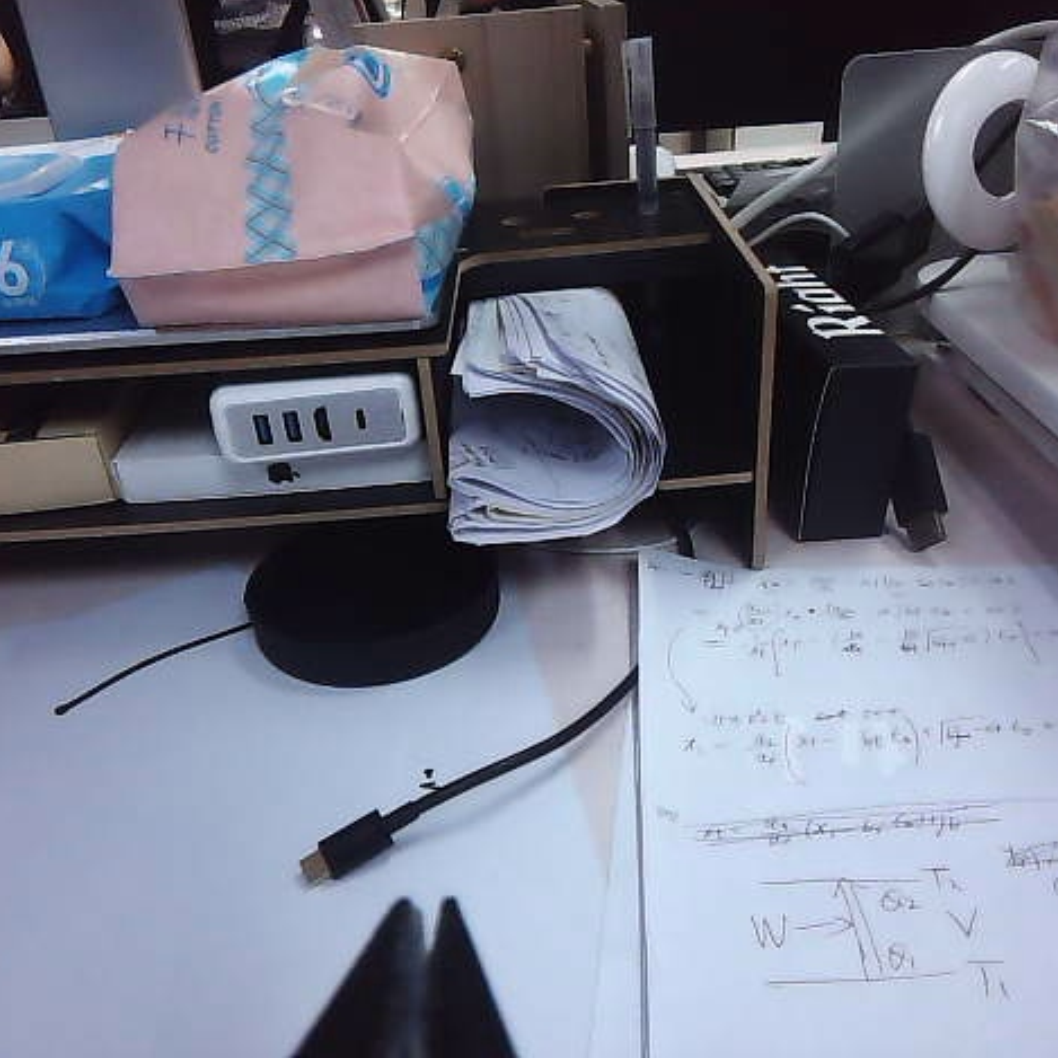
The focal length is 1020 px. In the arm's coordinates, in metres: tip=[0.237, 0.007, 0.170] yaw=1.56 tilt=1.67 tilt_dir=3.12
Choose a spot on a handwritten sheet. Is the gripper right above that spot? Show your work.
Handwritten sheet: pixel (926, 810)
Where the gripper would land: below the picture
Gap right in the picture ≈ 0.112 m
Gap up in the picture ≈ 0.168 m
Picture right, in the arm's axes = (cos(yaw), sin(yaw)) = (cos(1.56), sin(1.56)) = (0.011, 1.000)
Picture up, in the arm's axes = (-sin(yaw), cos(yaw)) = (-1.000, 0.011)
Move = gap right · picture right + gap up · picture up = 0.112 · (0.011, 1.000) + 0.168 · (-1.000, 0.011) = (-0.167, 0.114) m
Target = tip + move = (0.237, 0.007) + (-0.167, 0.114) = (0.070, 0.121) m
Distance to move = √((-0.167)² + 0.114²) = 0.202 m
Lined up (within 0.02 m)? 0.202 ≥ 0.02, so no
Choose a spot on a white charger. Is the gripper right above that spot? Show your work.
White charger: pixel (314, 420)
Where the gripper would land: below the picture
Gap right in the picture ≈ -0.082 m
Gap up in the picture ≈ 0.295 m
Picture right, in the arm's axes = (cos(yaw), sin(yaw)) = (cos(1.56), sin(1.56)) = (0.011, 1.000)
Picture up, in the arm's axes = (-sin(yaw), cos(yaw)) = (-1.000, 0.011)
Move = gap right · picture right + gap up · picture up = -0.082 · (0.011, 1.000) + 0.295 · (-1.000, 0.011) = (-0.296, -0.079) m
Target = tip + move = (0.237, 0.007) + (-0.296, -0.079) = (-0.059, -0.072) m
Distance to move = √((-0.296)² + (-0.079)²) = 0.306 m
Lined up (within 0.02 m)? 0.306 ≥ 0.02, so no
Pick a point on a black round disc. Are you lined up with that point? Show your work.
Black round disc: pixel (371, 612)
Where the gripper would land: below the picture
Gap right in the picture ≈ -0.064 m
Gap up in the picture ≈ 0.258 m
Picture right, in the arm's axes = (cos(yaw), sin(yaw)) = (cos(1.56), sin(1.56)) = (0.011, 1.000)
Picture up, in the arm's axes = (-sin(yaw), cos(yaw)) = (-1.000, 0.011)
Move = gap right · picture right + gap up · picture up = -0.064 · (0.011, 1.000) + 0.258 · (-1.000, 0.011) = (-0.259, -0.061) m
Target = tip + move = (0.237, 0.007) + (-0.259, -0.061) = (-0.022, -0.054) m
Distance to move = √((-0.259)² + (-0.061)²) = 0.266 m
Lined up (within 0.02 m)? 0.266 ≥ 0.02, so no
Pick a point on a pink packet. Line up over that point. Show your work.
Pink packet: pixel (298, 183)
Where the gripper would land: below the picture
Gap right in the picture ≈ -0.073 m
Gap up in the picture ≈ 0.298 m
Picture right, in the arm's axes = (cos(yaw), sin(yaw)) = (cos(1.56), sin(1.56)) = (0.011, 1.000)
Picture up, in the arm's axes = (-sin(yaw), cos(yaw)) = (-1.000, 0.011)
Move = gap right · picture right + gap up · picture up = -0.073 · (0.011, 1.000) + 0.298 · (-1.000, 0.011) = (-0.299, -0.070) m
Target = tip + move = (0.237, 0.007) + (-0.299, -0.070) = (-0.062, -0.063) m
Distance to move = √((-0.299)² + (-0.070)²) = 0.307 m
Already lined up (within 0.02 m)? 0.307 ≥ 0.02, so no
